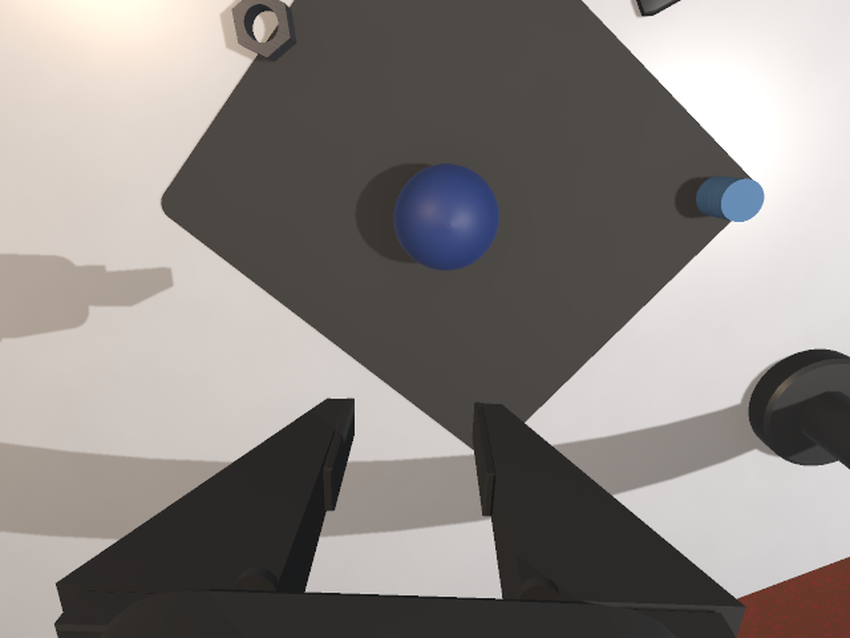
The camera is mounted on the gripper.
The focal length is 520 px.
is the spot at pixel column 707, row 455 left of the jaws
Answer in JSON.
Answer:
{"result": false}
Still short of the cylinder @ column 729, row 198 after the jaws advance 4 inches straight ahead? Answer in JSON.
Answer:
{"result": true}
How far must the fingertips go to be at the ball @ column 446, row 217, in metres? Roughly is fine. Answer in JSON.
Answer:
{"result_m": 0.19}
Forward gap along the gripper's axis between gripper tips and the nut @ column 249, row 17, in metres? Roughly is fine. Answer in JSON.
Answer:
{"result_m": 0.25}
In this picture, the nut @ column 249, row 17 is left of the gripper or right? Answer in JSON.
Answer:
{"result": "left"}
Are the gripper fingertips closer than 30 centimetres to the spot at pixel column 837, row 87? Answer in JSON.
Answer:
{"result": false}
